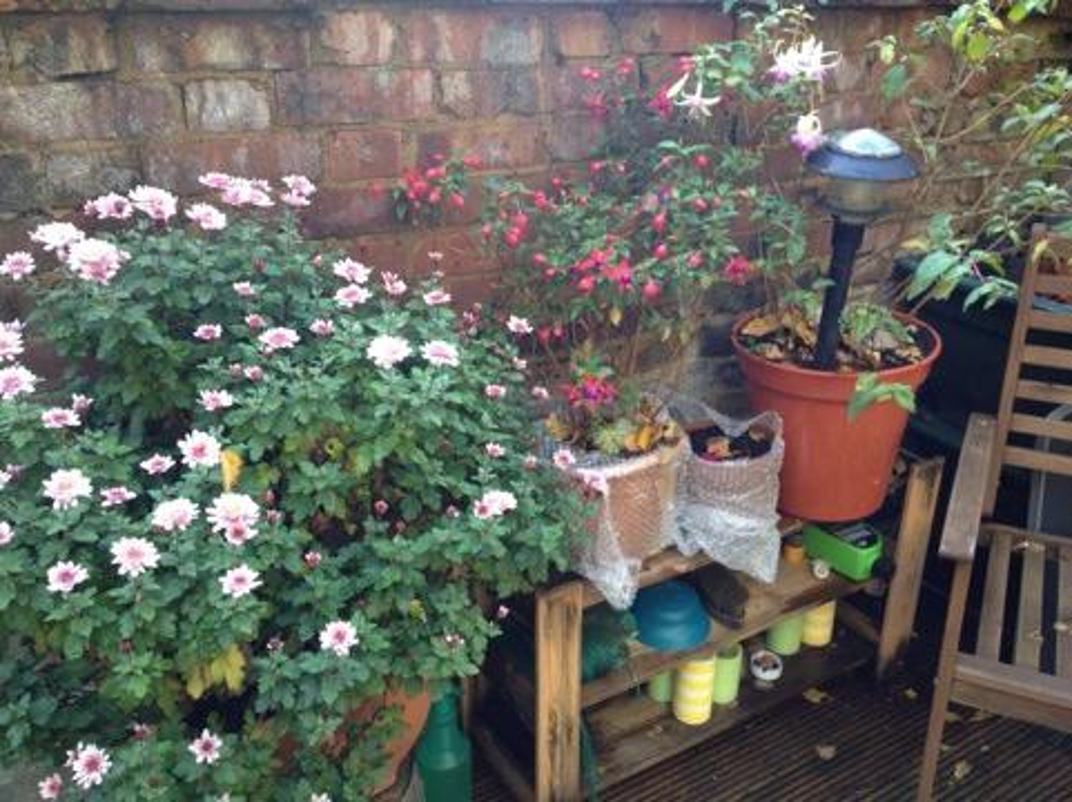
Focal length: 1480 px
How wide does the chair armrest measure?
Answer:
From the image, the width of the chair armrest is estimated at 0.05 metres.
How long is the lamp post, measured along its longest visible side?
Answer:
At full length, the lamp post measures close to 0.36 metres.
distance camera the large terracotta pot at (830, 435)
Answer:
The distance between the lens and the large terracotta pot at (830, 435) is 2.39 metres.
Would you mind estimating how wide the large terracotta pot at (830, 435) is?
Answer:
Measured across, the large terracotta pot at (830, 435) comes to 0.31 metres.
